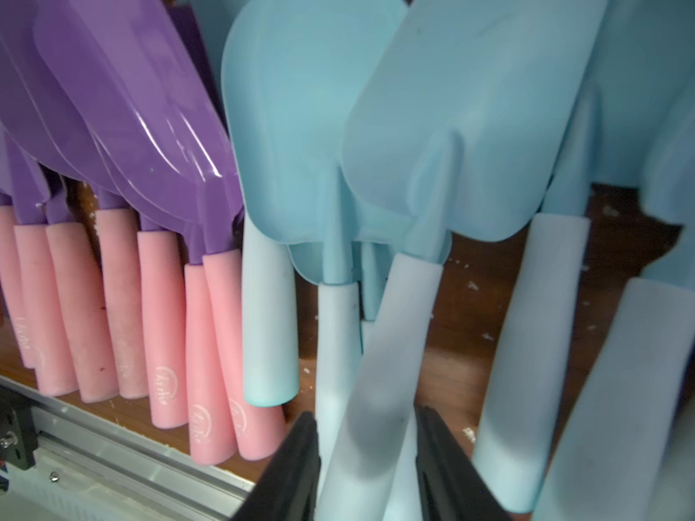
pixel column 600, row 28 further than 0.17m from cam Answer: no
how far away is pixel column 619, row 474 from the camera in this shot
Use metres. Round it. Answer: That's 0.09m.
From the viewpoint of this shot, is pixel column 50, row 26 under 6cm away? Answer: no
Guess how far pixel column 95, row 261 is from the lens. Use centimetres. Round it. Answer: Pixel column 95, row 261 sits about 20cm away.
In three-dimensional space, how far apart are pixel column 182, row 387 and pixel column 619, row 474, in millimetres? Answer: That's roughly 203mm.
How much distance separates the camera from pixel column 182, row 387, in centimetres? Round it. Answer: 18cm or so.
